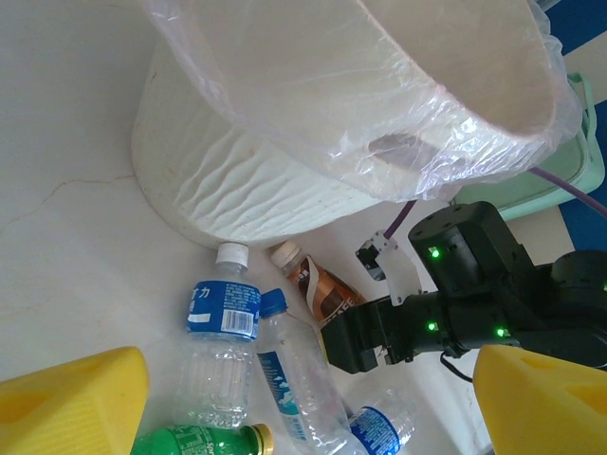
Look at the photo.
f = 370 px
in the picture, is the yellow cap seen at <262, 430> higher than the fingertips Nope.
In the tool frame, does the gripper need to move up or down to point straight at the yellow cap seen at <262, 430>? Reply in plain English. For pointing at the yellow cap seen at <262, 430>, the required vertical shift in the end effector's frame is down.
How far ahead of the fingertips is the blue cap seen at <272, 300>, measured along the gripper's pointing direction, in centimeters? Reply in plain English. For the fingertips to be even with the blue cap seen at <272, 300>, the arm must advance 23.8 cm.
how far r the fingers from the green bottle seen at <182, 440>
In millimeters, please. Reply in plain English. From the fingertips, the distance to the green bottle seen at <182, 440> comes to 240 mm.
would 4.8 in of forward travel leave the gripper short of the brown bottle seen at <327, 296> yep
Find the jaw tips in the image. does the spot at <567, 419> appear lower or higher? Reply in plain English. In the image, the spot at <567, 419> appears lower than the jaw tips.
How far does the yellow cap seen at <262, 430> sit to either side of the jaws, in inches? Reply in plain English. For the fingers to line up with the yellow cap seen at <262, 430>, the hand should shift 1.6 in left.
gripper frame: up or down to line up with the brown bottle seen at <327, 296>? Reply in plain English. For pointing at the brown bottle seen at <327, 296>, the required vertical shift in the gripper frame is down.
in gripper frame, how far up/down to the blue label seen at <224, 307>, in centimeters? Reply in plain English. The up/down offset of the blue label seen at <224, 307> from the tool axis, in gripper coordinates, is 12.9 cm down.
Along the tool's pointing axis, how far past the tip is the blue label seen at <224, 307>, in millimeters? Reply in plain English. Moving straight along its axis, the tool tip reaches the level of the blue label seen at <224, 307> after 189 mm.
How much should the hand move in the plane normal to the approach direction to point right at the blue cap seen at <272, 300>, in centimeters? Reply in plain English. To line the gripper up with the blue cap seen at <272, 300> in its own frame, it should move 3.5 cm left and 15.9 cm down.
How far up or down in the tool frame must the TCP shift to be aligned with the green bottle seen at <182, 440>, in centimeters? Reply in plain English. The TCP, moving up or down in the gripper's own frame to center on the green bottle seen at <182, 440>, needs to go 19.2 cm down.
